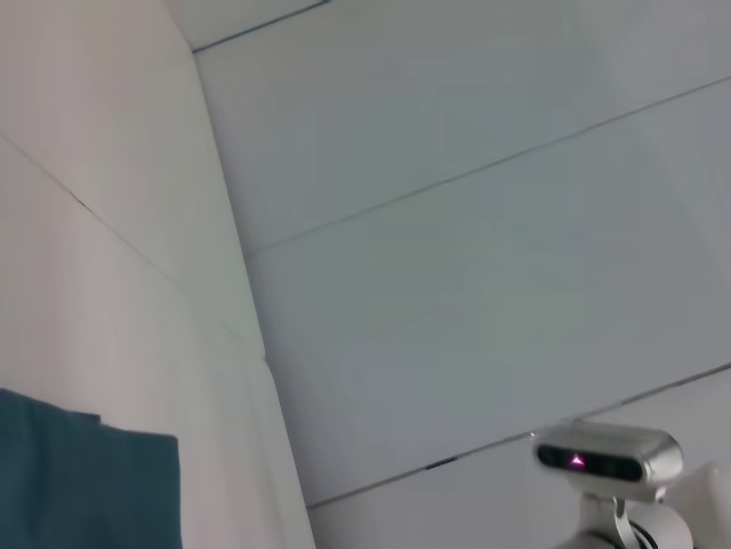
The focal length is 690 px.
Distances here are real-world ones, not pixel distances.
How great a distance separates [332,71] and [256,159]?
19.0cm

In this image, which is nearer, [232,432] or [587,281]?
[232,432]

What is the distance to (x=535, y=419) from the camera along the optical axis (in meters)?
0.890

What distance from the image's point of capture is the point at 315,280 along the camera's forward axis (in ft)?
3.320

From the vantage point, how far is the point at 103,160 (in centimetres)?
61.7

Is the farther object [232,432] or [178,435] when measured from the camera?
[232,432]

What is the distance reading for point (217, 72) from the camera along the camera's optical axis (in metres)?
1.169

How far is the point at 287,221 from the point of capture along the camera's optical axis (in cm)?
105.4

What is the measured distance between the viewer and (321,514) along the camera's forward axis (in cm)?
90.1

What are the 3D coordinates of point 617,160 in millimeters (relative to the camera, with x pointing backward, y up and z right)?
(-982, 167, 362)

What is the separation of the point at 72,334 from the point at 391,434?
0.543 meters

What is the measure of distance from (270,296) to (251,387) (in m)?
0.212

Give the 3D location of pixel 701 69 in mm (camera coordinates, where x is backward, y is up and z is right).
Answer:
(-1008, 302, 492)

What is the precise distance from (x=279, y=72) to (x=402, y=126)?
23.6cm

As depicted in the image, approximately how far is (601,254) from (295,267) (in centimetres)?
42.9

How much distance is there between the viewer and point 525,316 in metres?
0.934

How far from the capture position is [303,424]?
94.5 cm

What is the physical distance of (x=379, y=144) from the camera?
1.064 m

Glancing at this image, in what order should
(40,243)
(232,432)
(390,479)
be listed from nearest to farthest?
1. (40,243)
2. (232,432)
3. (390,479)

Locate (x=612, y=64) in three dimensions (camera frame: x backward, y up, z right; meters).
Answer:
(-1.034, 0.317, 0.373)

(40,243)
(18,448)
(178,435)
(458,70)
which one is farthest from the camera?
(458,70)

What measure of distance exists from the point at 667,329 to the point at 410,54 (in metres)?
0.564

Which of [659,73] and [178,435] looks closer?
[178,435]
